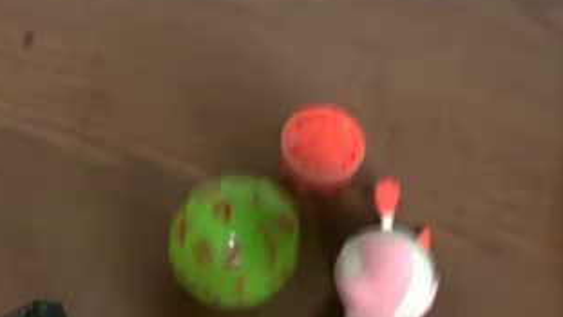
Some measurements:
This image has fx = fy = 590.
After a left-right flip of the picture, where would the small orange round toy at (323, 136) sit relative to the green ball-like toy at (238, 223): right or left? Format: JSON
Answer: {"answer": "left"}
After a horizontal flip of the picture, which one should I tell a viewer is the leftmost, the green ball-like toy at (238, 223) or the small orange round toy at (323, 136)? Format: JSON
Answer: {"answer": "the small orange round toy"}
